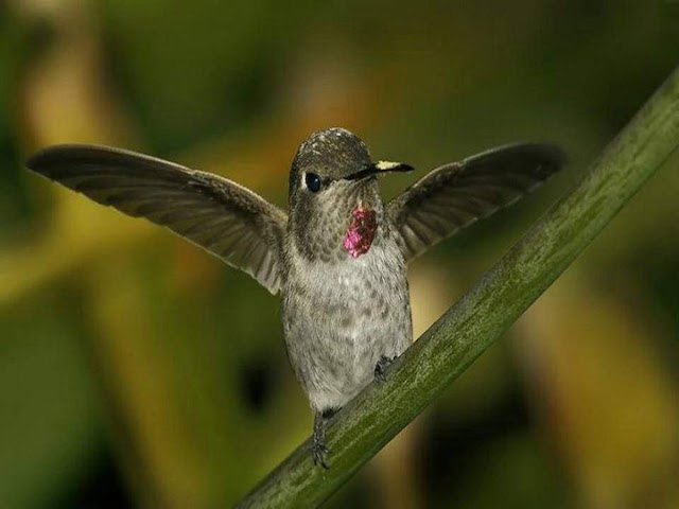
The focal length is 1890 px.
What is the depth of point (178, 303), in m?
0.442
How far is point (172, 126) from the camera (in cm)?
47.7
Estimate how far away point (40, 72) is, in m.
0.447
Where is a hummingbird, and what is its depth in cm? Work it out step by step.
Pixel: (315, 238)
Edge pixels: (31, 165), (557, 170)
Size in pixels = sqrt((557 - 31)**2 + (170 - 165)**2) = 526 px
Real size ~ 10.8 cm
Depth = focal length * real size / size in pixels = 1890 * 10.8 / 526 = 38.8 cm
